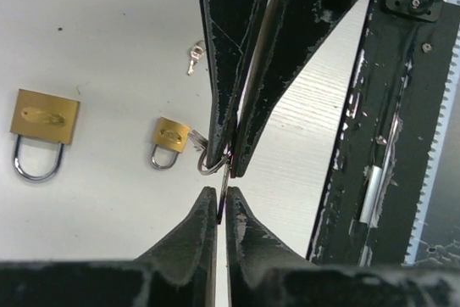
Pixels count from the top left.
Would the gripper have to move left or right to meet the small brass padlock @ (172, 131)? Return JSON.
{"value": "left"}
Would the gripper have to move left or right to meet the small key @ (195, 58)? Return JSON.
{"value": "left"}
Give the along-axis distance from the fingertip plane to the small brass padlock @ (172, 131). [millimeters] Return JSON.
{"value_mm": 198}
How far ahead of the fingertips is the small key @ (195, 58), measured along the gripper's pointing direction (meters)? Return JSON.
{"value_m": 0.270}
